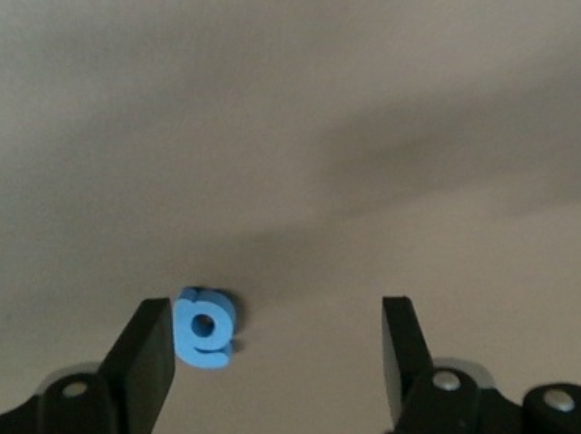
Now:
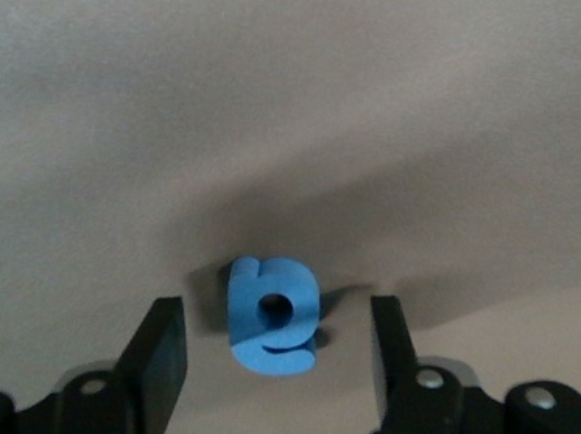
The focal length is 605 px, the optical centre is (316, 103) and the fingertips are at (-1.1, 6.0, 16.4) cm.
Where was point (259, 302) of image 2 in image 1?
[193, 319]
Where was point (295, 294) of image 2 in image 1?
[217, 316]
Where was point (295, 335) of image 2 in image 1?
[216, 341]
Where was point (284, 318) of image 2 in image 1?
[210, 330]
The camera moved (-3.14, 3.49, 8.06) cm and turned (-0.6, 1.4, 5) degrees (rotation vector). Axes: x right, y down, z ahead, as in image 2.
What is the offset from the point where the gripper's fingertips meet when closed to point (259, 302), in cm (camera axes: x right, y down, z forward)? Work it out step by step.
Same point in image 1: (193, 319)
Lens distortion: small
Corrected for the turn = (193, 319) rotated by (0.6, -1.4, -5) degrees = (197, 323)
Shift in x = 197 − 259 = -62 px
Pixels from centre = 197 − 316 = -119 px
Depth = (focal length × move right − pixels from centre × move ahead) ÷ shift = (605 × (-3.14) − (-119) × 8.06) ÷ (-62) = (-1899.7 − (-959.14)) ÷ (-62) = -940.56 ÷ (-62) = 15.2 cm
Right of the camera = (x − centre x) × depth ÷ focal length = (259 − 316) × 15.2 ÷ 605 = -1.4 cm
Down from the camera = (y − centre y) × depth ÷ focal length = (302 − 103) × 15.2 ÷ 605 = 5.0 cm
From the fingertips = (right, down, depth) − fingertips = (-1.4, 5.0, 15.2) − (-1.1, 6.0, 16.4) = (-0.3, -1.0, -1.2) cm
Is that point where the fingertips would close? maybe
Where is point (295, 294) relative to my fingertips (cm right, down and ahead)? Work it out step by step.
Same point in image 1: (217, 316)
Lens distortion: small
Corrected for the turn = (217, 316) rotated by (0.6, -1.4, -5) degrees = (221, 318)
Shift in x = 221 − 295 = -74 px
Pixels from centre = 221 − 316 = -95 px
Depth = (focal length × move right − pixels from centre × move ahead) ÷ shift = (605 × (-3.14) − (-95) × 8.06) ÷ (-74) = (-1899.7 − (-765.7)) ÷ (-74) = -1134 ÷ (-74) = 15.3 cm
Right of the camera = (x − centre x) × depth ÷ focal length = (295 − 316) × 15.3 ÷ 605 = -0.5 cm
Down from the camera = (y − centre y) × depth ÷ focal length = (294 − 103) × 15.3 ÷ 605 = 4.8 cm
From the fingertips = (right, down, depth) − fingertips = (-0.5, 4.8, 15.3) − (-1.1, 6.0, 16.4) = (0.6, -1.2, -1.1) cm
Is that point where the fingertips would close? maybe
